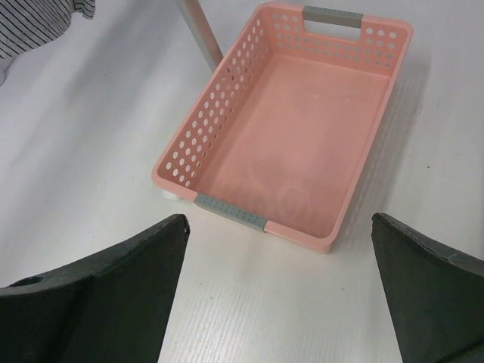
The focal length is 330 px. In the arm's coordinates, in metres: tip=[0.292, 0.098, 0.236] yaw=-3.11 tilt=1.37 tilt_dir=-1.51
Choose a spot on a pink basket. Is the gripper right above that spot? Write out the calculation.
Pink basket: pixel (263, 156)
Going straight down, the gripper lands at: (314, 295)
Gap right in the picture ≈ -0.057 m
Gap up in the picture ≈ 0.177 m
Picture right, in the arm's axes = (cos(yaw), sin(yaw)) = (cos(-3.11), sin(-3.11)) = (-1.000, -0.032)
Picture up, in the arm's axes = (-sin(yaw), cos(yaw)) = (0.032, -1.000)
Move = gap right * picture right + gap up * picture up = -0.057 * (-1.000, -0.032) + 0.177 * (0.032, -1.000) = (0.063, -0.175) m
Target = tip + move = (0.292, 0.098) + (0.063, -0.175) = (0.355, -0.077) m
Length of the move = sqrt(0.063^2 + (-0.175)^2) = 0.186 m
Lined up (within 0.02 m)? 0.186 >= 0.02, so no
